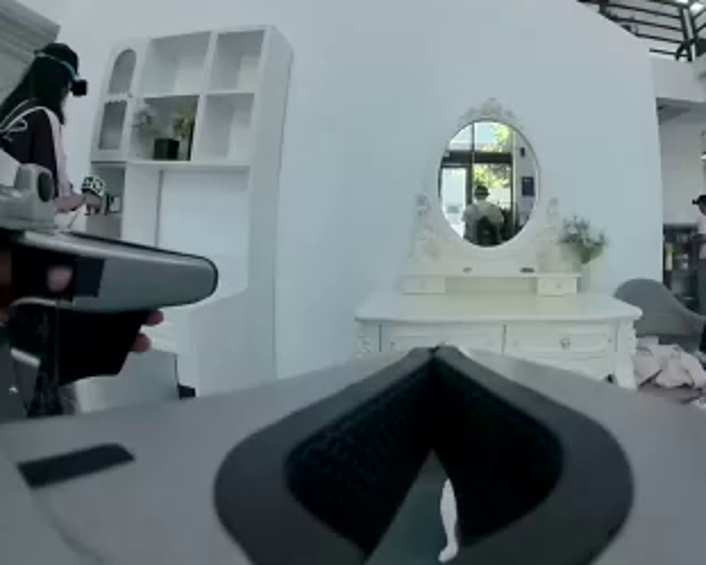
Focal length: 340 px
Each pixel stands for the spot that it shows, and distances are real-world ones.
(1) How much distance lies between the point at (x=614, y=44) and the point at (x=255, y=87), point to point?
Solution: 1.85 m.
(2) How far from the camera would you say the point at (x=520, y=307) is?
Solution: 1.20 m.
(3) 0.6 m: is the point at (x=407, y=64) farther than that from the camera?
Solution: Yes.
